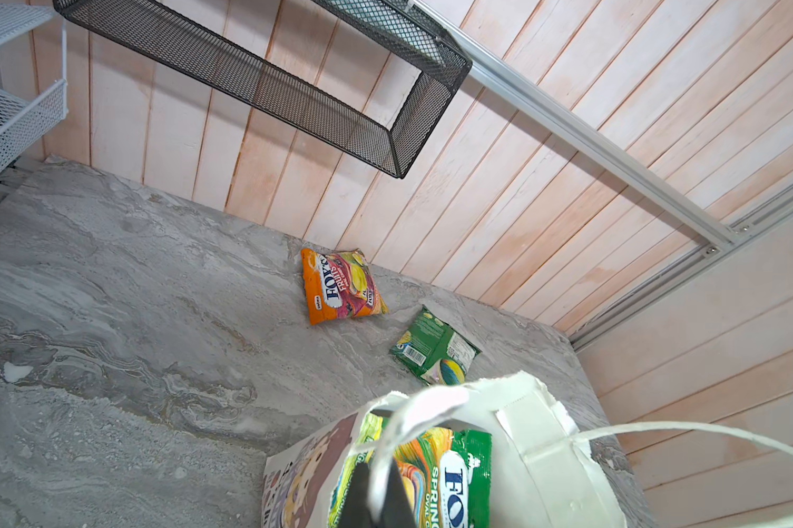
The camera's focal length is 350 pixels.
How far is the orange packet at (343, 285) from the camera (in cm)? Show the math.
Actual size: about 10.9 cm
Opposite edges: (338, 252), (349, 316)
Size in pixels = sqrt((349 - 338)^2 + (316 - 252)^2) = 65 px
Depth = focal length * actual size / size in pixels = 350 * 10.9 / 65 = 58.7 cm
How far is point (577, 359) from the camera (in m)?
0.89
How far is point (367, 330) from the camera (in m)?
0.59
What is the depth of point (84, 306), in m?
0.40
